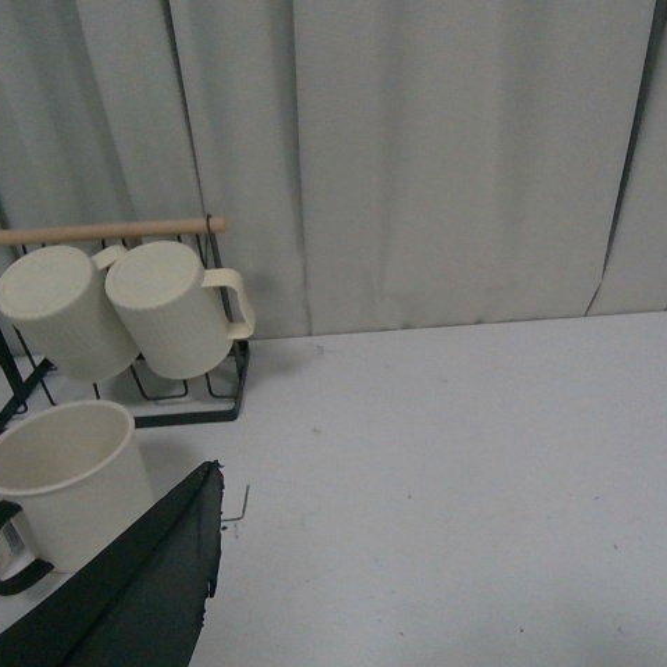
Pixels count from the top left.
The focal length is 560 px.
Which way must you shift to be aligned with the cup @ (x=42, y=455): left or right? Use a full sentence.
Measured against the claw, the cup @ (x=42, y=455) lies left.
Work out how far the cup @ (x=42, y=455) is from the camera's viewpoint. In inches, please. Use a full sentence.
Relative to the camera, the cup @ (x=42, y=455) sits at a depth of 15.5in.
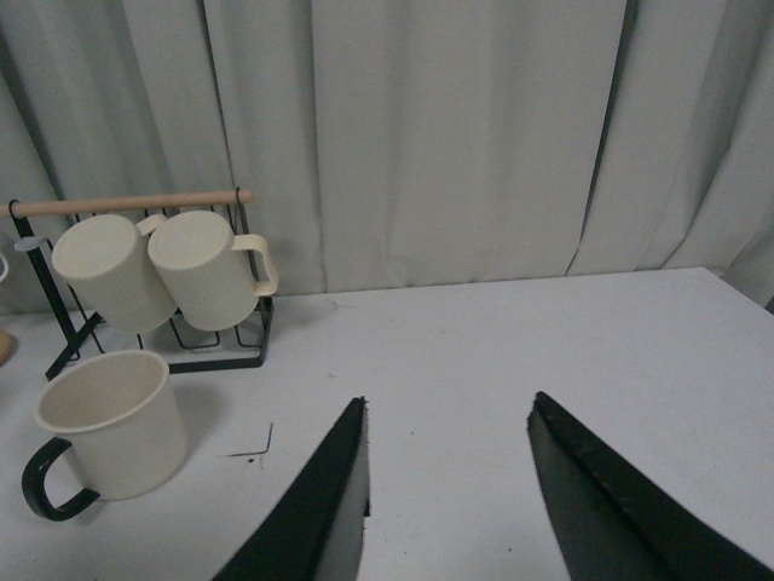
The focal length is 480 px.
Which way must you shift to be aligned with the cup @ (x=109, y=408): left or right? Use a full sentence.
Measured against the claw, the cup @ (x=109, y=408) lies left.
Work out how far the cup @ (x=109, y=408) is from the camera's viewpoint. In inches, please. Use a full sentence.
Relative to the camera, the cup @ (x=109, y=408) sits at a depth of 16.1in.
